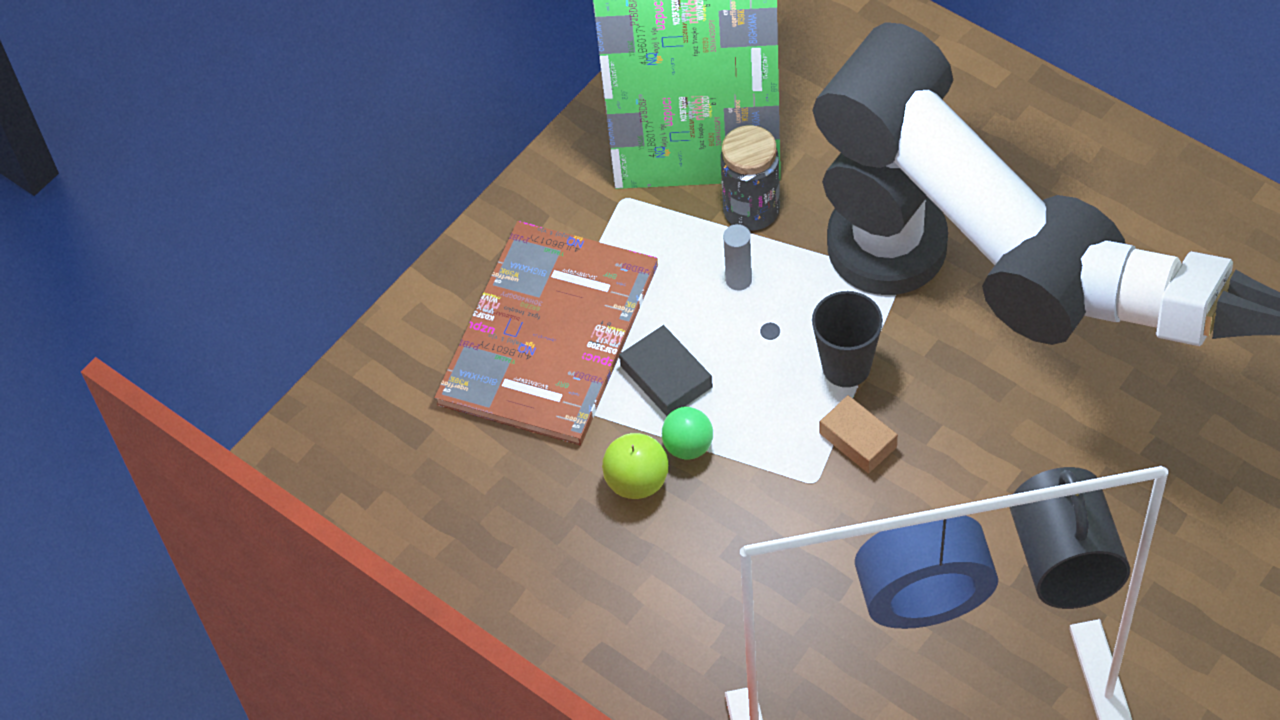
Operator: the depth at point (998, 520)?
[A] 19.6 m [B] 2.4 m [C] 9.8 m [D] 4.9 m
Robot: [B]
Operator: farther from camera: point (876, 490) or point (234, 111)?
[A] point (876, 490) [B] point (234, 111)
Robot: [B]
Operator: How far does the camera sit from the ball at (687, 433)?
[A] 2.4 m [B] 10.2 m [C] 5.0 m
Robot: [A]
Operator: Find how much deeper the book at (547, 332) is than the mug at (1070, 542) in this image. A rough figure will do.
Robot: 0.6 m
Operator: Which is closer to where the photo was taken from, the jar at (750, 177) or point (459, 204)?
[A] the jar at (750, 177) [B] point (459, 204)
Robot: [A]
